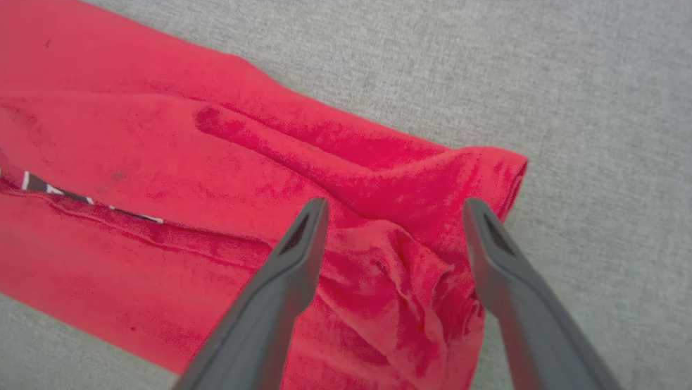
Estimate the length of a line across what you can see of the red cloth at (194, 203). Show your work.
Actual size: about 13.9 cm
Opposite edges: (141, 356), (245, 61)
Size in pixels = sqrt((245 - 141)^2 + (356 - 61)^2) = 313 px
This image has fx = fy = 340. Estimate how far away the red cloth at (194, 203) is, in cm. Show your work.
Distance = focal length * actual size / size in pixels = 340 * 13.9 / 313 = 15.1 cm
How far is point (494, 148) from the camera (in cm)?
13.9
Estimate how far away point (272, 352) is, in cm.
6.7
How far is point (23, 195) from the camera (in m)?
0.16
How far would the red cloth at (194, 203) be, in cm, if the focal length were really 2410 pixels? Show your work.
Distance = focal length * actual size / size in pixels = 2410 * 13.9 / 313 = 107.0 cm
